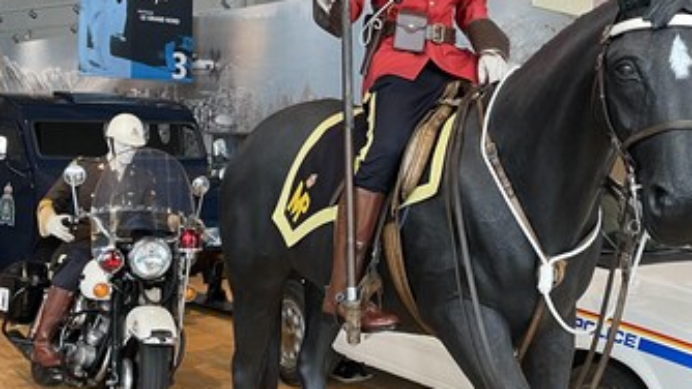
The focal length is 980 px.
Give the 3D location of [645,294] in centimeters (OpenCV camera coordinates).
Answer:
(123, 42, 395)

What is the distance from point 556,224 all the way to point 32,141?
6.34 metres

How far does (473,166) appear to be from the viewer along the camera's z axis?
244 centimetres

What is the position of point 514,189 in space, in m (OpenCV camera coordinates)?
(0.41, -0.01, 2.37)

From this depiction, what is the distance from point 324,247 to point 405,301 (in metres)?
0.39

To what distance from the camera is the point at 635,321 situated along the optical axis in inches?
147

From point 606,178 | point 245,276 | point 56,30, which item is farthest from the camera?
point 56,30

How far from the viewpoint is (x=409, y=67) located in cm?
270

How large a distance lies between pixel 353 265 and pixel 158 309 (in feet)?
7.39

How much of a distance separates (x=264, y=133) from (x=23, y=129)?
4.91 meters

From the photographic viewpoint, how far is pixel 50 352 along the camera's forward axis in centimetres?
513

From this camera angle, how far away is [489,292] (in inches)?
94.4

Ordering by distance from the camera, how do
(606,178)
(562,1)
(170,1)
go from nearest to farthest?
(606,178) → (562,1) → (170,1)

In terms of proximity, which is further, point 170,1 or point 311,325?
point 170,1

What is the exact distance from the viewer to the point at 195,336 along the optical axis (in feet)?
23.3

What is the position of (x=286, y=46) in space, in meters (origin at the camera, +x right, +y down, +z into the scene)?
(-0.70, -1.77, 11.70)

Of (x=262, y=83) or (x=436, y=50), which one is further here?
(x=262, y=83)

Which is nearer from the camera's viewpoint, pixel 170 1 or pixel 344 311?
pixel 344 311

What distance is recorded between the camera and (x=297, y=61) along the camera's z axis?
454 inches

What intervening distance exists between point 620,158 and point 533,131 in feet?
0.74

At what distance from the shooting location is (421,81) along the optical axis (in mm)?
2732

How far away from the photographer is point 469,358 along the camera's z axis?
2.40m

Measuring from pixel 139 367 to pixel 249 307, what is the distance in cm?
113
